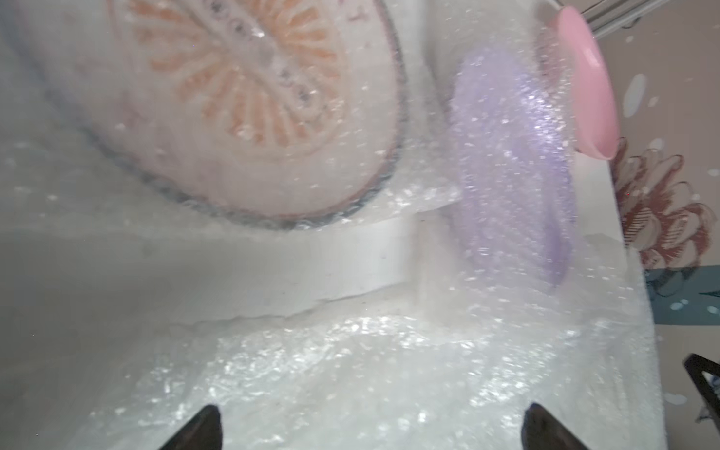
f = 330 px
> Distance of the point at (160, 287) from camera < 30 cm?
yes
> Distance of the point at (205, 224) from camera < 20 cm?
yes
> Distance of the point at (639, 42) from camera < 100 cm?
yes
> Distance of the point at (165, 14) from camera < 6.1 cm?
no
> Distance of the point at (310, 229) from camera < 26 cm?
yes
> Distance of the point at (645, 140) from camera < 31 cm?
no
